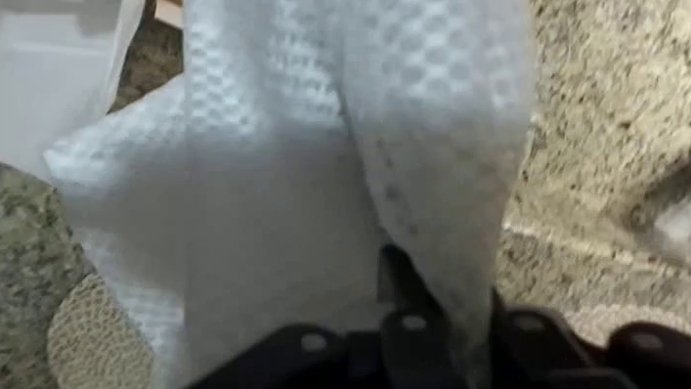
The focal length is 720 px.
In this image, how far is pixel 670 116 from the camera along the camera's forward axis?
3.049ft

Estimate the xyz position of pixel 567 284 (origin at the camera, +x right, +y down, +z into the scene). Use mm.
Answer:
(281, 116, 925)

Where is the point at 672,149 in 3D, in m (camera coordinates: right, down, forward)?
(0.426, -0.058, 0.967)

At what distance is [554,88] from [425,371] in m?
0.81

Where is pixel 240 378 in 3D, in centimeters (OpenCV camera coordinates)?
(-1.6, 2.8, 10.8)

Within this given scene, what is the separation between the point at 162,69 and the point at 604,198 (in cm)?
61.9

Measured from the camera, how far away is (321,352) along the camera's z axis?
0.12m

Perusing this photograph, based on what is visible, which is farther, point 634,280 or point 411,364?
point 634,280

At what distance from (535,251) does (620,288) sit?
0.16 meters

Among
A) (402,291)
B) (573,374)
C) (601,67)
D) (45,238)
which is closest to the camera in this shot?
(573,374)

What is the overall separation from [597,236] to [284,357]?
89.2 cm

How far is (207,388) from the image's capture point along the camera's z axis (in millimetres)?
106

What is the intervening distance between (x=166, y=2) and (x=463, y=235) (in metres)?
0.59

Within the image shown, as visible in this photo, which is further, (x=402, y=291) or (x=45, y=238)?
(x=45, y=238)

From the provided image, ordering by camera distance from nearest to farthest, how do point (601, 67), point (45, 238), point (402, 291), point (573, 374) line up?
point (573, 374)
point (402, 291)
point (45, 238)
point (601, 67)

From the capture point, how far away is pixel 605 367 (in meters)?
0.12

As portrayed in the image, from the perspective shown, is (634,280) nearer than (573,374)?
No

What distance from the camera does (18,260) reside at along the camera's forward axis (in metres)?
0.72

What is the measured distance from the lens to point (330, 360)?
4.53 inches

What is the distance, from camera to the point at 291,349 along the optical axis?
0.382 feet

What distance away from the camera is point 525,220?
2.882ft

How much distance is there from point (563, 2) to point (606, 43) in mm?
83

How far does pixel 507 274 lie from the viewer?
0.89 m
